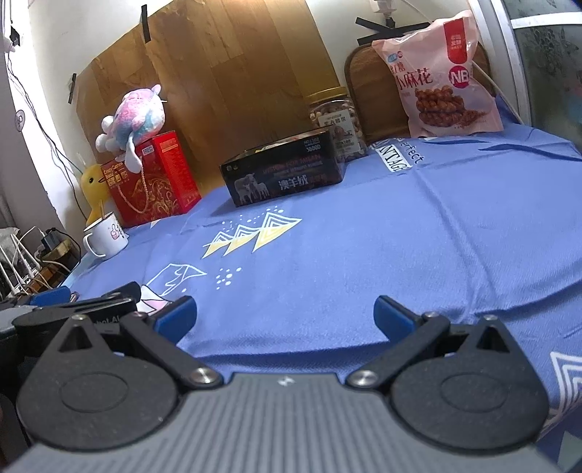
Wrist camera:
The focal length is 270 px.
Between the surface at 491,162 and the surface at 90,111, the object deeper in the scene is the surface at 90,111.
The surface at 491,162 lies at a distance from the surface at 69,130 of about 43 inches.
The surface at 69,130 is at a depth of 26 inches.
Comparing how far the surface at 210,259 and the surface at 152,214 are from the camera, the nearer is the surface at 210,259.
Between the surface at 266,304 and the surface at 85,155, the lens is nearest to the surface at 266,304.
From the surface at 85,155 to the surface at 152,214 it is 16 inches.
